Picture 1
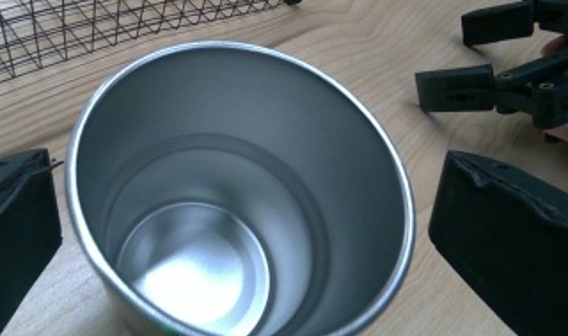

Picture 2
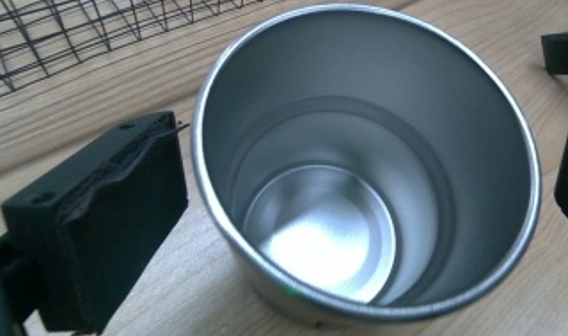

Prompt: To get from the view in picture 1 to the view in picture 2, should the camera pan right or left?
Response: left

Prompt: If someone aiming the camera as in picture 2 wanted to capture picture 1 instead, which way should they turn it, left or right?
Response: right

